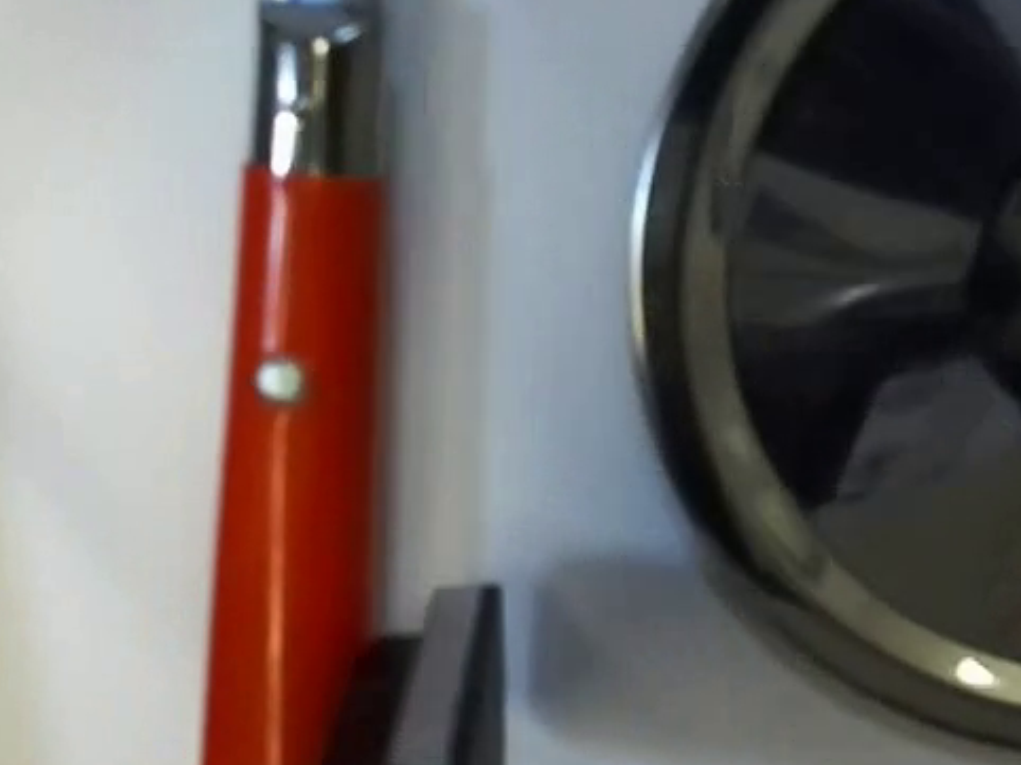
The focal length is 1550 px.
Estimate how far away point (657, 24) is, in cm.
14.7
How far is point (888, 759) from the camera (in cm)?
16.8
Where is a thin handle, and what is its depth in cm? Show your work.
Location: (293, 562)
Opposite edges: (220, 509), (371, 519)
Size in the image = sqrt((371 - 220)^2 + (519 - 509)^2) = 151 px
Physical size: about 1.5 cm
Distance = focal length * physical size / size in the image = 1550 * 1.5 / 151 = 15.4 cm
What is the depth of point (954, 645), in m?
0.16
